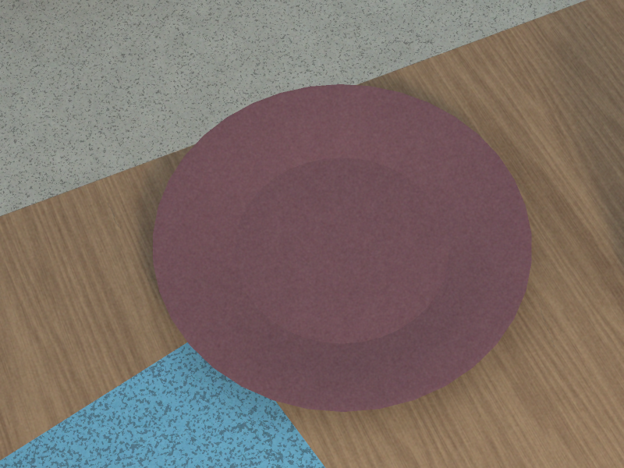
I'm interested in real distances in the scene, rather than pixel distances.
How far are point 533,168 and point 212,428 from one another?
0.300m

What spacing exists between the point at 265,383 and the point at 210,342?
4.6 cm

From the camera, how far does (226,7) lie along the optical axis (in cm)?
215.9

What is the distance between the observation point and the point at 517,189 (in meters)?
0.794

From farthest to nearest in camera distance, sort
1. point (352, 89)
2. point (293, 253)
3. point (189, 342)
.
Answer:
point (352, 89) → point (293, 253) → point (189, 342)

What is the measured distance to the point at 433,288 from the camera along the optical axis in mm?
774

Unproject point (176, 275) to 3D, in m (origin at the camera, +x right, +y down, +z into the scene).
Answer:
(-0.091, 0.028, 0.766)

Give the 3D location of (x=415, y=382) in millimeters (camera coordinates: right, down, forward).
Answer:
(66, 95, 723)

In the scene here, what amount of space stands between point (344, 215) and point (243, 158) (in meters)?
0.085

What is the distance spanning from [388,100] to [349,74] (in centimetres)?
125.0

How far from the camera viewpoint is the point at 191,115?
2.029 m

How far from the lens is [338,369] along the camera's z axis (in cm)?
73.7

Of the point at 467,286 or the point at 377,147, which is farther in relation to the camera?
the point at 377,147

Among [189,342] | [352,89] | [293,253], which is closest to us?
[189,342]

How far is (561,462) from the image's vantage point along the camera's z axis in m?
0.714

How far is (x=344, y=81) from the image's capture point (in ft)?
6.772

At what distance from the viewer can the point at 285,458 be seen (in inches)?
28.24

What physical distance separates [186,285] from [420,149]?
198mm

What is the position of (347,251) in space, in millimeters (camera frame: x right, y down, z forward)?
(25, 12, 789)

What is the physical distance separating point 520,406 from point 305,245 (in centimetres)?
18.3

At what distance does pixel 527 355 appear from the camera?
752 millimetres

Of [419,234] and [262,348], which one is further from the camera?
[419,234]
